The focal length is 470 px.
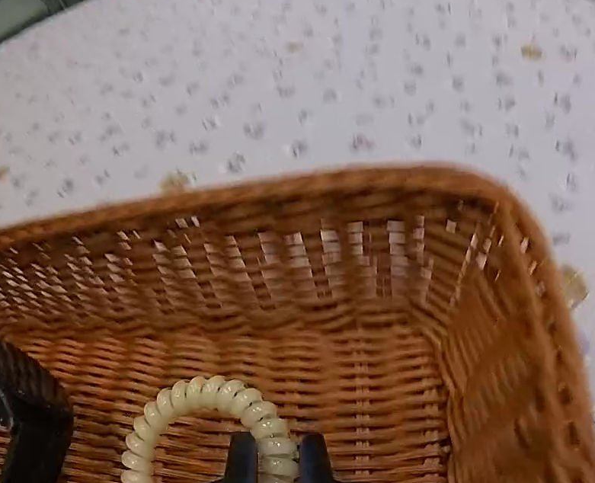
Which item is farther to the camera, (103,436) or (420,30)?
(420,30)

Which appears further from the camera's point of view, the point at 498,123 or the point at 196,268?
the point at 498,123

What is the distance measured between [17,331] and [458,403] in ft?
0.712

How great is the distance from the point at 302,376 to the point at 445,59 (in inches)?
11.89

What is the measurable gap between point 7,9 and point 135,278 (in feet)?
5.055

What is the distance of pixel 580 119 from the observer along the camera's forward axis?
282mm

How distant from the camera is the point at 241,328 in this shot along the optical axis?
0.192 meters

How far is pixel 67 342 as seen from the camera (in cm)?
20.8

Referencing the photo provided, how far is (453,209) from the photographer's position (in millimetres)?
156

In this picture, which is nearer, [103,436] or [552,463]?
[552,463]

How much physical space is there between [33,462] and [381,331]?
0.137m

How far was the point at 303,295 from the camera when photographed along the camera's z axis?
185mm

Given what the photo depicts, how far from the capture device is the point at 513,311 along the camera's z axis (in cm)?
12.8

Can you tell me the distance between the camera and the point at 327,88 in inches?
13.26

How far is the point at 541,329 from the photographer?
113 mm

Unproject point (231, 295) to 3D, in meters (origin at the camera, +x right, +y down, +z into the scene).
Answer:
(-0.027, 0.022, 0.188)

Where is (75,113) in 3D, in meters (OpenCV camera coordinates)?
(-0.205, -0.130, 0.399)
